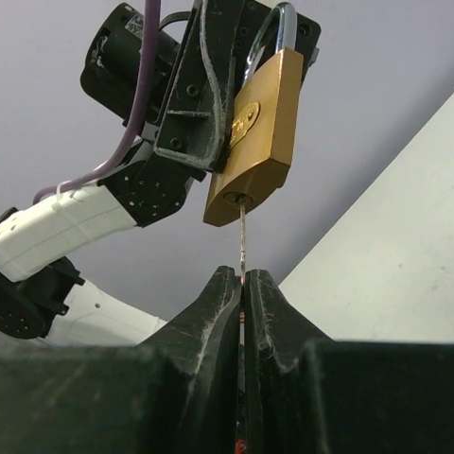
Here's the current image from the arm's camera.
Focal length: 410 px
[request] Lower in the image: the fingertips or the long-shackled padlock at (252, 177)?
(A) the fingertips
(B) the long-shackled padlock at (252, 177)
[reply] A
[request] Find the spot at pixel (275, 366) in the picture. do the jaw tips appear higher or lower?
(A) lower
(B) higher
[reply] B
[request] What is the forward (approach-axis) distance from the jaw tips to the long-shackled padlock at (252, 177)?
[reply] 2.6 centimetres
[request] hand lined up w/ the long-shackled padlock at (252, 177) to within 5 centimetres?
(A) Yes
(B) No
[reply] A
